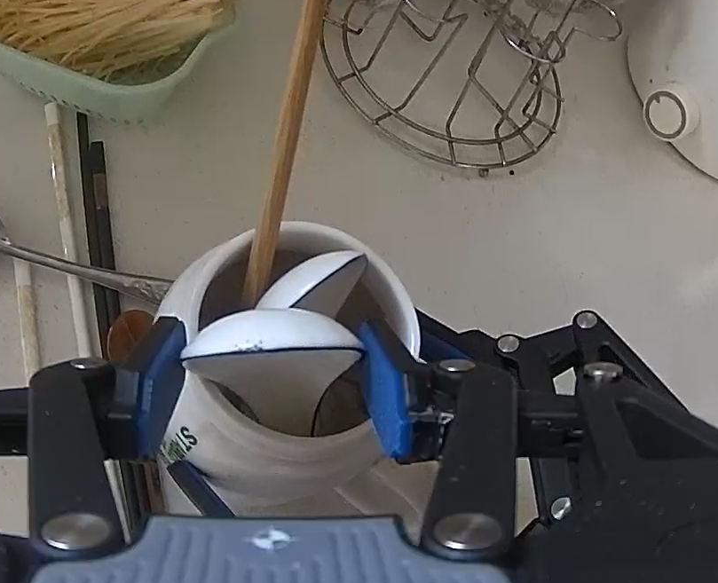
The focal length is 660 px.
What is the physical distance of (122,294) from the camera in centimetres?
30.0

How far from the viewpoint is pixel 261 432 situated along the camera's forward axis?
16.7cm

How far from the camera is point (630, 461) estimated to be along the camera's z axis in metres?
0.07

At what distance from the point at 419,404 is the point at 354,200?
25.8 centimetres

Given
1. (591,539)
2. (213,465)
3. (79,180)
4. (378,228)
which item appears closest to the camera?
(591,539)

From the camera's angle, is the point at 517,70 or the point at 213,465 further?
the point at 517,70

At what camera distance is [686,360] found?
38.9 cm

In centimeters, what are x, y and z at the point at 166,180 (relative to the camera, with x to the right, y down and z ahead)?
(-9.9, -5.6, 32.9)

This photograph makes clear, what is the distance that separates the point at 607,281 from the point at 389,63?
193 millimetres

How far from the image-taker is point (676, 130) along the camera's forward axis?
0.42 metres

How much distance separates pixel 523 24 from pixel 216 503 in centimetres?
38.8

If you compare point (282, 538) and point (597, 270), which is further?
point (597, 270)

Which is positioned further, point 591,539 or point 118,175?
point 118,175

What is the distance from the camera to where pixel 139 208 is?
0.32m

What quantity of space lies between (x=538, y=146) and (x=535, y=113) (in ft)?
0.09

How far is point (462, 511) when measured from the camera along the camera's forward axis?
6.9 cm

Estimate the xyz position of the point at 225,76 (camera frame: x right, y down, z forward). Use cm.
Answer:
(-7.6, -12.3, 36.4)

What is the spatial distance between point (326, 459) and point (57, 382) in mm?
94

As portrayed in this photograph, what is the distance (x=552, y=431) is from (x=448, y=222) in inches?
11.07

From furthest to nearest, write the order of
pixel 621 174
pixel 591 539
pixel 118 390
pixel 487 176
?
pixel 621 174, pixel 487 176, pixel 118 390, pixel 591 539

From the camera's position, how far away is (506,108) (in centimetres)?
41.5

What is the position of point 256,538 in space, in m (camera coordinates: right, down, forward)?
(-0.010, 0.025, 0.064)

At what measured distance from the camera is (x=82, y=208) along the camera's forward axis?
1.011ft
